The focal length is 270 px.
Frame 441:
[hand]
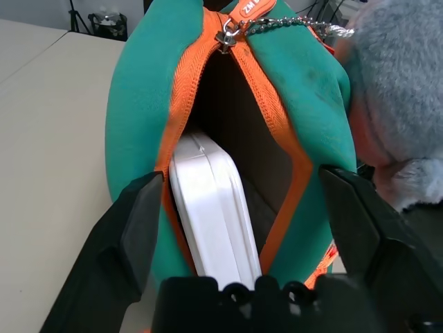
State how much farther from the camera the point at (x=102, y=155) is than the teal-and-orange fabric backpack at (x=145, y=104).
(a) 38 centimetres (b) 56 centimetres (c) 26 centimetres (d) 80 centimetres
c
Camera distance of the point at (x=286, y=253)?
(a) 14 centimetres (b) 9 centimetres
a
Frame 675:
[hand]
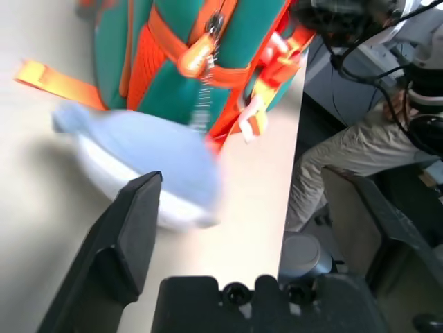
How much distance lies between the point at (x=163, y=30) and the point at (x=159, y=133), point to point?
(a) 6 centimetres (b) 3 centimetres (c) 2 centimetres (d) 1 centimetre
a
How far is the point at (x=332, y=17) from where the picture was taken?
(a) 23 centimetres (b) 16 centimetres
a
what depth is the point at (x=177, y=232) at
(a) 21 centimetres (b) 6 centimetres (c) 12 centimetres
a
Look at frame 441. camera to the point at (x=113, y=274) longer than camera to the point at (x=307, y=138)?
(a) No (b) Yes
a
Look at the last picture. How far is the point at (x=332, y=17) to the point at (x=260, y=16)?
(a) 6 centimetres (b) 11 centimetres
b
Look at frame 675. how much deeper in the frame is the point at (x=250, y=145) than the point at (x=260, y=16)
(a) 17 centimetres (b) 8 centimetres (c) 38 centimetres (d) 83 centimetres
a
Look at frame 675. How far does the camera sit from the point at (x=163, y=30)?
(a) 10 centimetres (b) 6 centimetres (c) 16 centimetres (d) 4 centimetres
c
